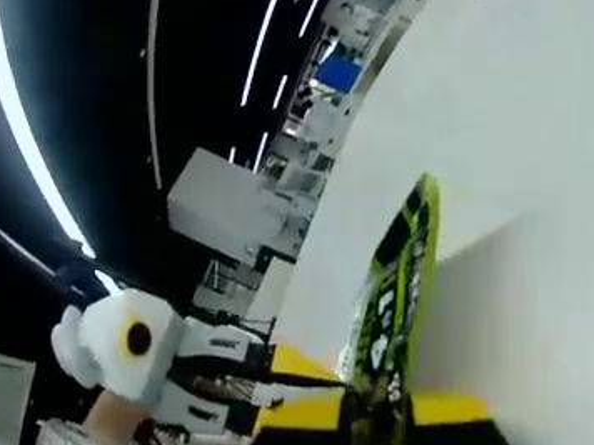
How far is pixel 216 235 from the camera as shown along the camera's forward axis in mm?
4739

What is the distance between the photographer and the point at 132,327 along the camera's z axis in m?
0.206

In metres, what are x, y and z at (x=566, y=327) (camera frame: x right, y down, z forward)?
(0.065, 0.027, 0.065)

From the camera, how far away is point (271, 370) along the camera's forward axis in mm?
219

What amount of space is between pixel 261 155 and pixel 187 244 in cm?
184.5

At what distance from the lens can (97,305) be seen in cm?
21.0

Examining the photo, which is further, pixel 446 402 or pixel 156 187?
pixel 156 187

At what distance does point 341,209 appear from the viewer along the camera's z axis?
0.504 meters

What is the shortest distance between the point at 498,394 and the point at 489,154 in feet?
0.360

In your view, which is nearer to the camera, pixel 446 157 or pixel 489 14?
pixel 446 157

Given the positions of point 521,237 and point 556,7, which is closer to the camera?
point 521,237

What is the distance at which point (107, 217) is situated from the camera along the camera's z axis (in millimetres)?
3566

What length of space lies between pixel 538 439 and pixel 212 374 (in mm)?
231

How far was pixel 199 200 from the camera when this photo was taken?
15.393 feet

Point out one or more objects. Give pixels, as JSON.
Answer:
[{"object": "pouch", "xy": [397, 285]}]

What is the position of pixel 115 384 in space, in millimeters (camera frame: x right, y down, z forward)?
(-128, 104, 196)

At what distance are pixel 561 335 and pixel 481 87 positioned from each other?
0.556 feet

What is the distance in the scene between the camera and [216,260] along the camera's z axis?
5.133m
